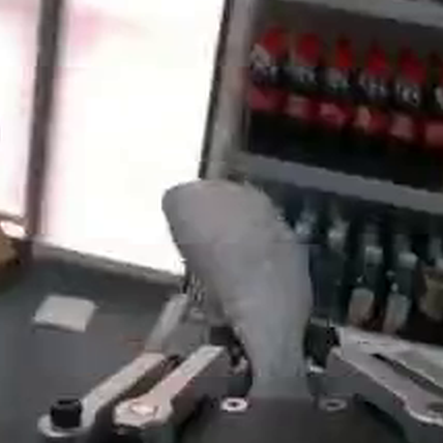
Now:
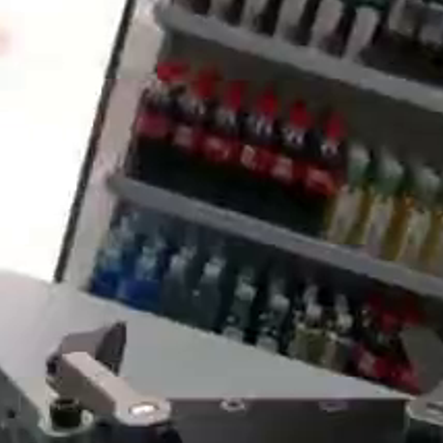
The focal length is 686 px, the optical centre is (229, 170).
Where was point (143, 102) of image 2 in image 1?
[250, 78]
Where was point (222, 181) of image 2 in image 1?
[337, 145]
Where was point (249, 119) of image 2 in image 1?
[360, 80]
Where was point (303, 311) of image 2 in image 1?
[432, 266]
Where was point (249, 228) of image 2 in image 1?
[371, 190]
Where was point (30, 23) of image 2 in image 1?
[117, 0]
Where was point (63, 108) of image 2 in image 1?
[160, 80]
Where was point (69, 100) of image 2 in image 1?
[165, 72]
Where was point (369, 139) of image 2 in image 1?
out of view
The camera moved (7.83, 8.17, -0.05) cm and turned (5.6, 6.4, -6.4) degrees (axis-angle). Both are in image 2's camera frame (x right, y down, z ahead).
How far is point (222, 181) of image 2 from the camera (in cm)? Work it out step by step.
In image 1: (337, 145)
Lens distortion: small
With the camera's turn undone = (337, 145) rotated by (-5.6, -6.4, 6.4) degrees = (258, 220)
Parallax in y = 220 - 181 = 39 px
Pixels from centre = 220 - 170 = 50 px
Depth = (focal length * move down - pixels from centre * move ahead) / parallax = (686 * 8.17 - 50 * (-0.05)) / 39 = (5604.62 - (-2.5)) / 39 = 5607.12 / 39 = 143.8 cm
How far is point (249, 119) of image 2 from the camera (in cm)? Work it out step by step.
In image 1: (360, 80)
Lens distortion: small
With the camera's turn undone = (360, 80) rotated by (-5.6, -6.4, 6.4) degrees = (287, 159)
Parallax in y = 159 - 119 = 40 px
Pixels from centre = 159 - 170 = -11 px
Depth = (focal length * move down - pixels from centre * move ahead) / parallax = (686 * 8.17 - (-11) * (-0.05)) / 40 = (5604.62 - 0.55) / 40 = 5604.07 / 40 = 140.1 cm
